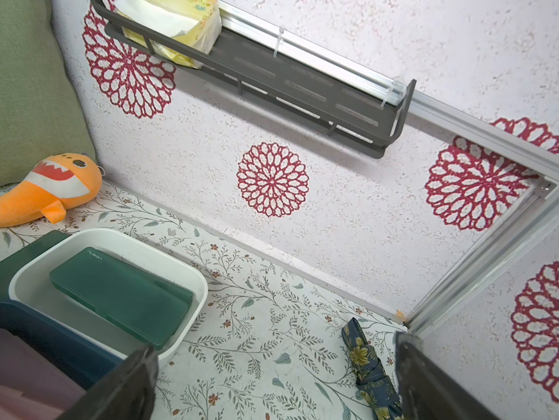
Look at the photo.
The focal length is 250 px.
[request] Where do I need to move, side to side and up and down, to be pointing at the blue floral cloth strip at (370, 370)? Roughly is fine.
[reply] Correction is 16 centimeters to the right and 33 centimeters down.
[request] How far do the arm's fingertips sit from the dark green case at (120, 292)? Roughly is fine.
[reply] Around 38 centimeters to the dark green case at (120, 292).
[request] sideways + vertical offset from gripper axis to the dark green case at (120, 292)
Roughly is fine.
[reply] To center the dark green case at (120, 292) on the tool axis, the gripper moves 25 centimeters to the left and 18 centimeters down.
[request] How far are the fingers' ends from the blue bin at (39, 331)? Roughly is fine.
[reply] I estimate 40 centimeters.
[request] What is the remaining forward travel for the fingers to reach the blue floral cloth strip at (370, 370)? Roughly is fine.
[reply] 22 centimeters.
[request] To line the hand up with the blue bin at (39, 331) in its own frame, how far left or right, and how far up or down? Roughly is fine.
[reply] The alignment correction needed for the blue bin at (39, 331) in the gripper's own frame is 31 centimeters to the left and 18 centimeters down.
